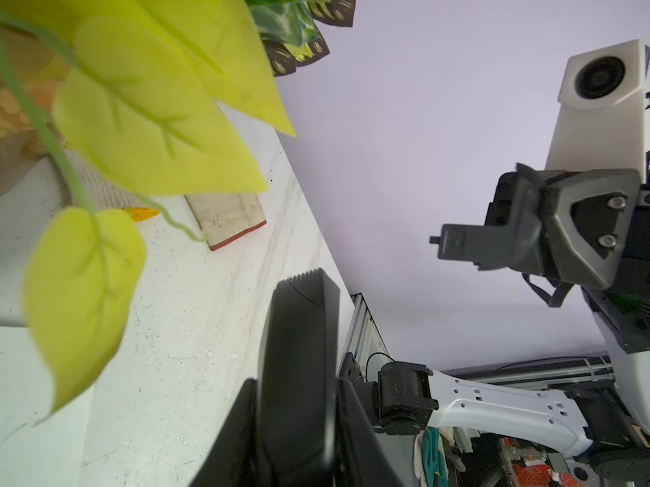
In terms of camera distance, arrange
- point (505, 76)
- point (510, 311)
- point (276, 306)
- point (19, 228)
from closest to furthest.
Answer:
point (276, 306)
point (19, 228)
point (505, 76)
point (510, 311)

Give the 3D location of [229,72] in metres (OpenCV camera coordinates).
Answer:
(-0.025, -0.042, 0.069)

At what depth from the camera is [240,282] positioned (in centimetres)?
36.1

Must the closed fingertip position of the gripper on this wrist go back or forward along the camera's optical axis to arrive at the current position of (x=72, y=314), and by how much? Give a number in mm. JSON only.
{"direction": "back", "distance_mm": 52}

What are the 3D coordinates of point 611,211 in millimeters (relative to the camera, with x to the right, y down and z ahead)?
(165, -17, 176)

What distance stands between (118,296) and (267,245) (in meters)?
0.394

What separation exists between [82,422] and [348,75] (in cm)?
66.7

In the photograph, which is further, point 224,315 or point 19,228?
point 224,315

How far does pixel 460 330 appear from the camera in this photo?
2.456 ft

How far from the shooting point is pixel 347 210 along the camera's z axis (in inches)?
27.61

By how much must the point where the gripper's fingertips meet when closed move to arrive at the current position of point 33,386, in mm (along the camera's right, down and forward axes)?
(-171, 34, 58)

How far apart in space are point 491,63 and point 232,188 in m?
0.657

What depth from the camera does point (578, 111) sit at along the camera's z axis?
19.9 centimetres

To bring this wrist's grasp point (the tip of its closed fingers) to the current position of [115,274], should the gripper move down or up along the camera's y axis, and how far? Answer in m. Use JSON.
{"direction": "up", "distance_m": 0.043}

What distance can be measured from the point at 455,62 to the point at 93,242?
67.5 cm

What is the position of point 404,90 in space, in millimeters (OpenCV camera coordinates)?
(164, -301, 591)

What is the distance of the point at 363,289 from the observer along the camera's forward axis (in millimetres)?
770

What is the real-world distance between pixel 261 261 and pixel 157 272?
0.567 ft

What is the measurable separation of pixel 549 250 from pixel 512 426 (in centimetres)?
35.2

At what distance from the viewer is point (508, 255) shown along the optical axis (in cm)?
15.2

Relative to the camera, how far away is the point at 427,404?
410mm

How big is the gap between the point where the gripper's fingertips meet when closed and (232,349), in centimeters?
25.2

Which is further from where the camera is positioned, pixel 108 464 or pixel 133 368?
pixel 133 368

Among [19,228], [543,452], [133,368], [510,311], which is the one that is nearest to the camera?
[19,228]

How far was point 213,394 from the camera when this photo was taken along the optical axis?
0.901 ft

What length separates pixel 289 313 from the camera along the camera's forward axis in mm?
88

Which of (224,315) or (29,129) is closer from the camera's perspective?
(29,129)
